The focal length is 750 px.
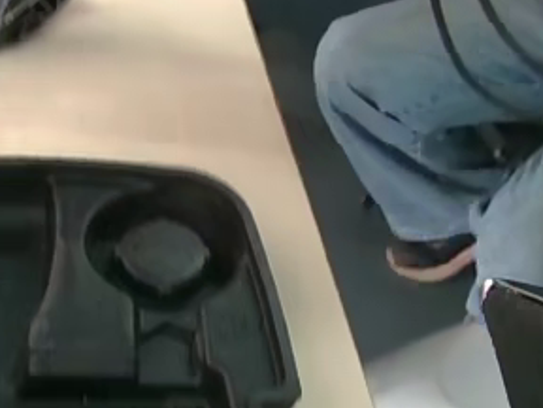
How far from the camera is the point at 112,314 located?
23.8 centimetres

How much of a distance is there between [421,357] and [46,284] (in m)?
0.271

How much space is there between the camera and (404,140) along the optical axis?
94.8 cm

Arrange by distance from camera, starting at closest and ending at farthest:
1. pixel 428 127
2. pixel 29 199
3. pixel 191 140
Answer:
pixel 29 199
pixel 191 140
pixel 428 127

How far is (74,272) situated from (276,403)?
0.081 metres

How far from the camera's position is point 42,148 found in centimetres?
32.5

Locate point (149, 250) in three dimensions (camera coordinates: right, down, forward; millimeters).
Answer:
(-45, 17, 270)

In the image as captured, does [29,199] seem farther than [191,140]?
No

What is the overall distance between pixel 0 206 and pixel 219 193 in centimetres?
8.3

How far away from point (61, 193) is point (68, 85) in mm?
103

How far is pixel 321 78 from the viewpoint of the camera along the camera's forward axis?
37.27 inches

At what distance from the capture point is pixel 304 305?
29.3 cm

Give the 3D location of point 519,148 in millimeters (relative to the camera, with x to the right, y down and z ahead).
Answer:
(288, -64, 928)

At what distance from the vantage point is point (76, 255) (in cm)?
25.3

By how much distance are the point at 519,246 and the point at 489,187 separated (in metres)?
0.160

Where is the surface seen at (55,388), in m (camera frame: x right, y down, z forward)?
(-0.068, 0.058, 0.225)

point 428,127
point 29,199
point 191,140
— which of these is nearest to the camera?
point 29,199

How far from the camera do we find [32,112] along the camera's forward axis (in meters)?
0.340

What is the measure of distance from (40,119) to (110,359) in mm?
150

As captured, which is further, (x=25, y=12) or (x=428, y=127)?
(x=428, y=127)

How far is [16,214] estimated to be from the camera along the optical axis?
0.276 metres

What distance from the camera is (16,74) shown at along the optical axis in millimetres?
357
